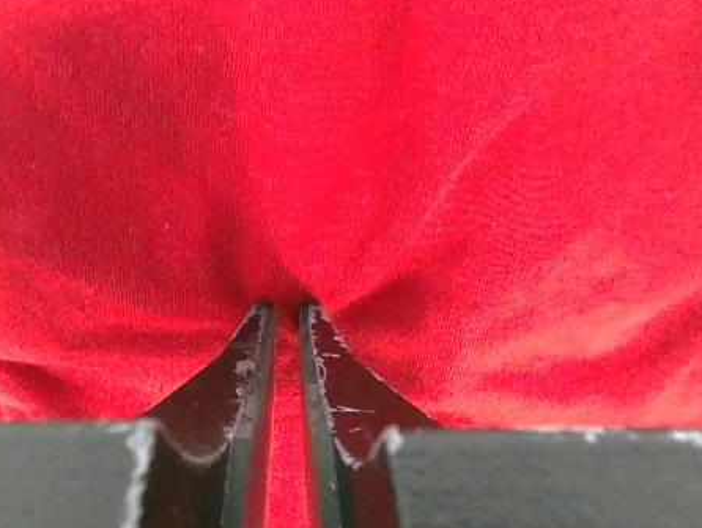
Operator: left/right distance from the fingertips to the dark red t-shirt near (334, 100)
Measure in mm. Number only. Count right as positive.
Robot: 10
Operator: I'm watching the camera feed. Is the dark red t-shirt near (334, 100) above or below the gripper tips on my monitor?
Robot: above
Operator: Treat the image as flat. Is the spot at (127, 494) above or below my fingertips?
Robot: below
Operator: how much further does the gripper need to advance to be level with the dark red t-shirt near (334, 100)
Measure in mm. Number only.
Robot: 7
